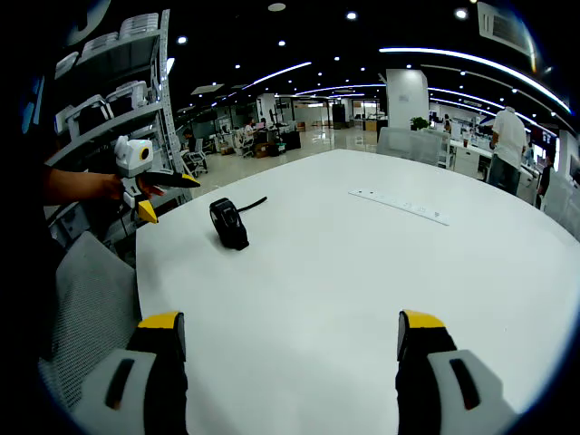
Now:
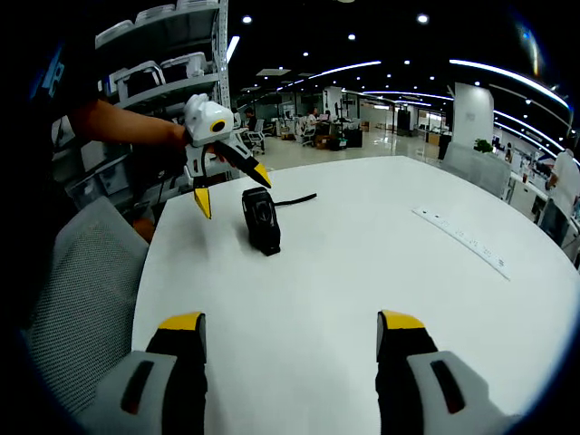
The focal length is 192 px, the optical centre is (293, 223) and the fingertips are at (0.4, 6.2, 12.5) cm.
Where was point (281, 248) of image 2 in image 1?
[249, 243]
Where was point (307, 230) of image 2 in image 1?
[267, 230]
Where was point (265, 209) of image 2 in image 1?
[231, 213]
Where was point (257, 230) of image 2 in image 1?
[228, 232]
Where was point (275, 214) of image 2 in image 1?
[239, 216]
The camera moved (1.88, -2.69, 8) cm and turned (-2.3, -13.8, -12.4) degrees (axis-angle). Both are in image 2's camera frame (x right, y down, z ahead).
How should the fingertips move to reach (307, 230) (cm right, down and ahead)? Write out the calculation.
Match in image 1: (267, 230)
Lens distortion: small
With the camera's turn undone = (267, 230) rotated by (2.3, 13.8, 12.4) degrees = (313, 222)
Parallax in y = 222 - 230 = -8 px, too small to triangulate
Depth by eye ~ 34.7 cm
Right of the camera = (x - centre x) * depth / focal length = (307 - 293) * 34.7 / 192 = 2.5 cm
Down from the camera = (y - centre y) * depth / focal length = (230 - 223) * 34.7 / 192 = 1.3 cm
Offset = (right, down, depth) - fingertips = (2.5, 1.3, 34.7) - (0.4, 6.2, 12.5) = (2.1, -4.9, 22.2) cm
Between the fingers? no
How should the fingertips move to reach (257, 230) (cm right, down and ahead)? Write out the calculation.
Match in image 1: (228, 232)
Lens distortion: too large to triangulate
Depth by eye ~ 29.0 cm
Right of the camera = (x - centre x) * depth / focal length = (257 - 293) * 29.0 / 192 = -5.4 cm
Down from the camera = (y - centre y) * depth / focal length = (230 - 223) * 29.0 / 192 = 1.1 cm
Offset = (right, down, depth) - fingertips = (-5.4, 1.1, 29.0) - (0.4, 6.2, 12.5) = (-5.8, -5.1, 16.5) cm
Between the fingers? no
